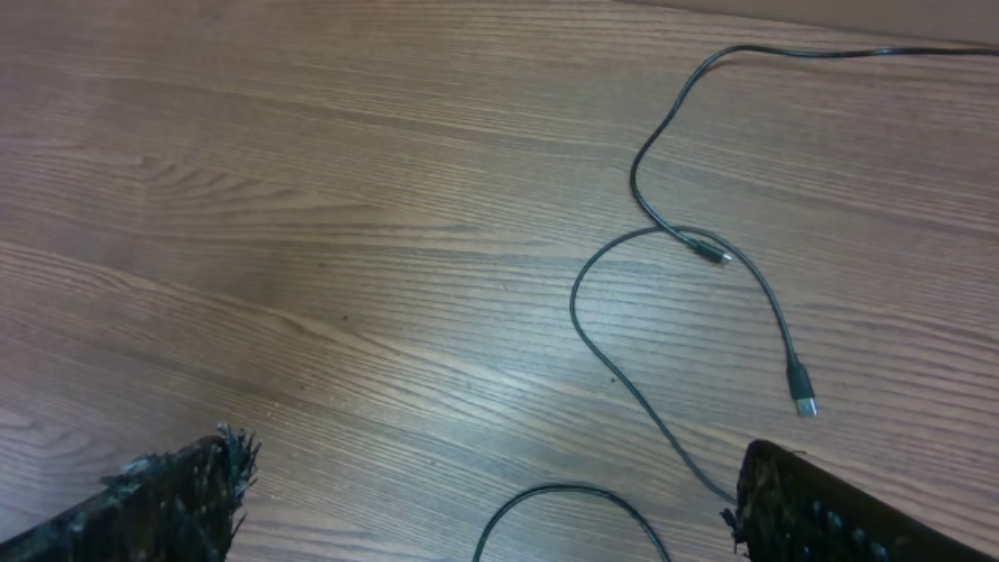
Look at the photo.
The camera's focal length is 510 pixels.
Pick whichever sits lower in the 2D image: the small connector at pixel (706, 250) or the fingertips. The fingertips are lower in the 2D image.
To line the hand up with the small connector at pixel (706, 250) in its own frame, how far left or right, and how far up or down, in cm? It's 18.0 centimeters right and 8.8 centimeters down.
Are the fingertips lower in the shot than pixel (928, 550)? No.
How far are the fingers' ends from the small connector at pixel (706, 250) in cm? The gap is 39.1 centimeters.
